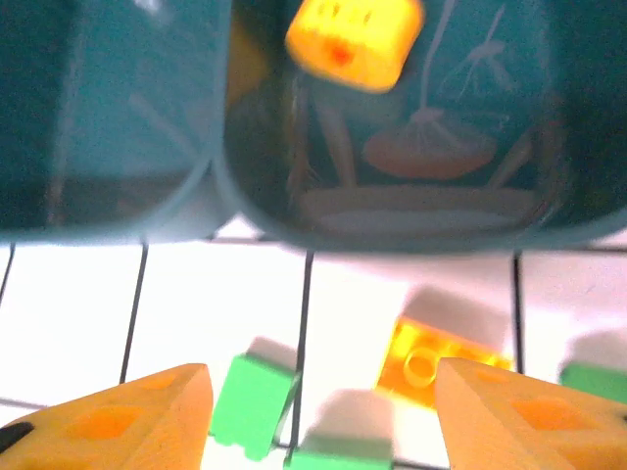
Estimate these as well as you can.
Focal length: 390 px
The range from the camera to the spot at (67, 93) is 26 centimetres.
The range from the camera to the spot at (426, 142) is 20 centimetres.
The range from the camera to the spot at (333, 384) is 18 centimetres.
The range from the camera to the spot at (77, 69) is 27 centimetres.
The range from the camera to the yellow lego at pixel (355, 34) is 18 centimetres.
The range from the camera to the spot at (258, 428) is 17 centimetres.
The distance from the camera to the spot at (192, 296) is 21 centimetres.
